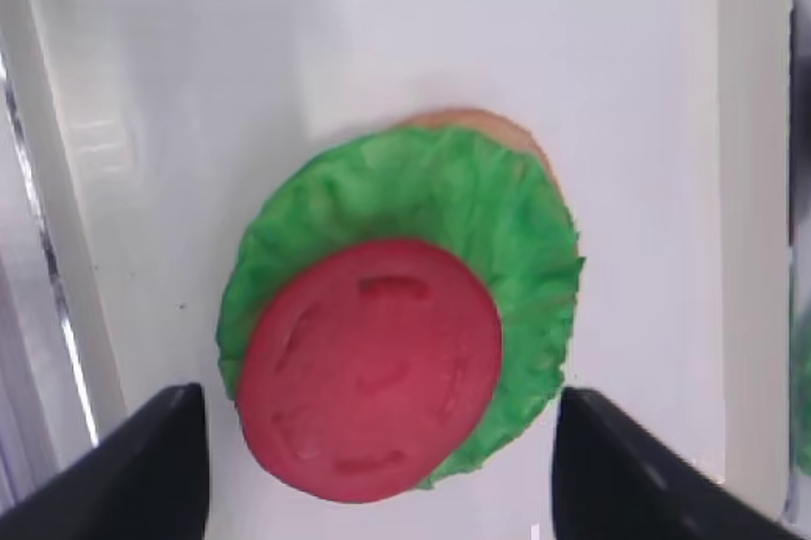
the lettuce at column 500, row 211 depth along approach from the gripper tips ... 12.0 cm
the tray at column 344, row 25 depth along approach from the gripper tips ... 13.2 cm
the tray at column 344, row 25 left-right offset from the gripper axis ... 0.9 cm to the left
sideways alignment to the lettuce at column 500, row 211 ... 3.9 cm to the right
